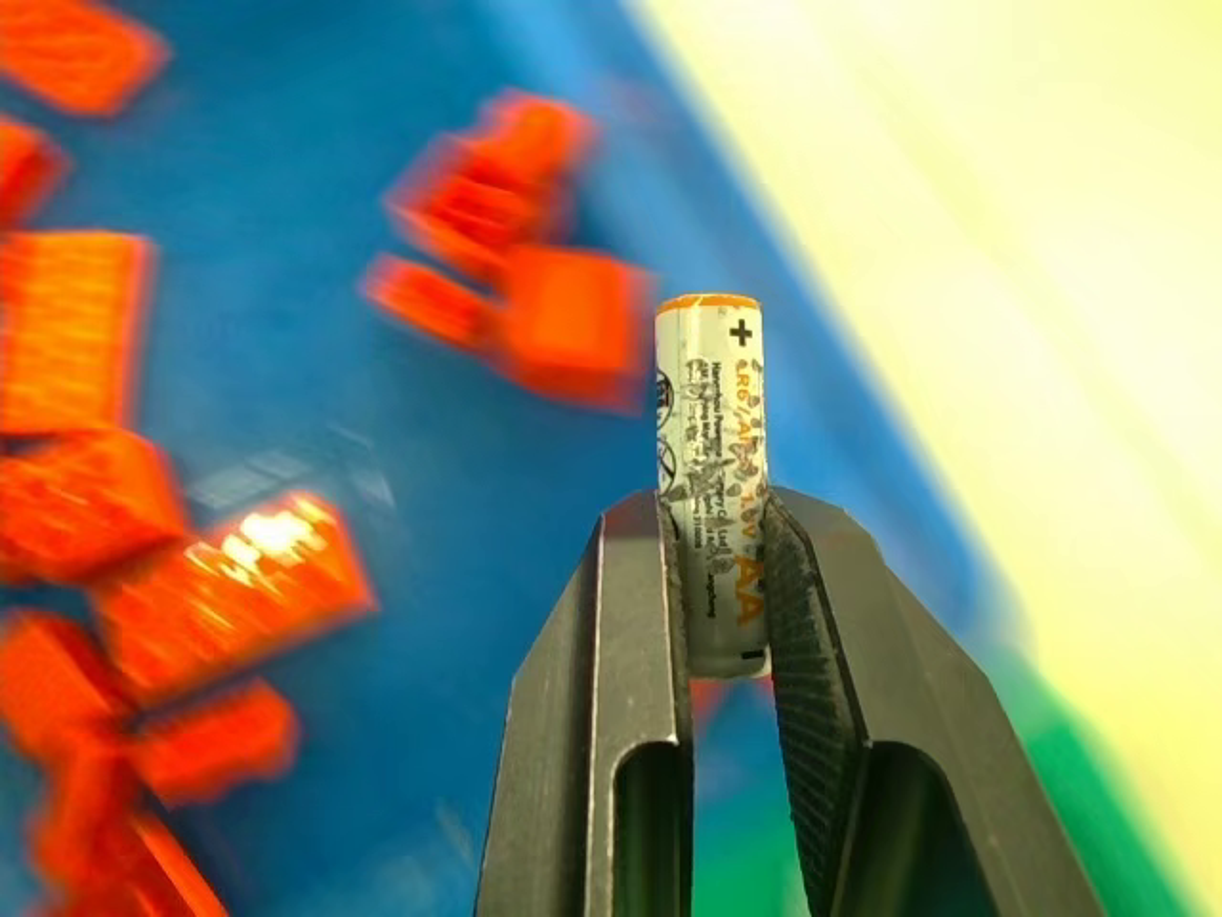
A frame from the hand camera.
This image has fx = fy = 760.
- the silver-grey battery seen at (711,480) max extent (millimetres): 47
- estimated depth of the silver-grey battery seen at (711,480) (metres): 0.092
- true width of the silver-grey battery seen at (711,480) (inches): 0.5
